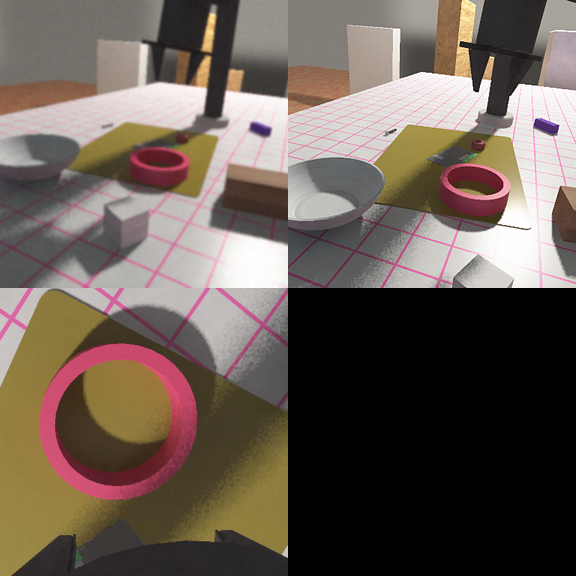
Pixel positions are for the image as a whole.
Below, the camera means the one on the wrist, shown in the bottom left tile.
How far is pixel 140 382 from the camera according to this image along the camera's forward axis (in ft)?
0.790

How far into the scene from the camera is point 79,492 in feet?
0.821

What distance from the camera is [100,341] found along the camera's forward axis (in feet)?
0.752

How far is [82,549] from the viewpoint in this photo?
0.260 meters

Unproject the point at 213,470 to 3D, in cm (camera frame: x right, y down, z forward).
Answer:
(4.8, 2.6, 26.7)

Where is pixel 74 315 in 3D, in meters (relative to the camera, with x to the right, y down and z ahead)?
(-0.042, -0.070, 0.222)

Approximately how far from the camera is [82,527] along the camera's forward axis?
25.7 cm

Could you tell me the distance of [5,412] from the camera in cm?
22.7

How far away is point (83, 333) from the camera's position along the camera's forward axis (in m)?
0.226

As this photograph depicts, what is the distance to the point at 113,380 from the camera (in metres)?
0.237

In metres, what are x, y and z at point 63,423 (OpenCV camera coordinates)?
(-0.052, -0.006, 0.237)

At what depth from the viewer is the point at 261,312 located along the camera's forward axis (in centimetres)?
24.8
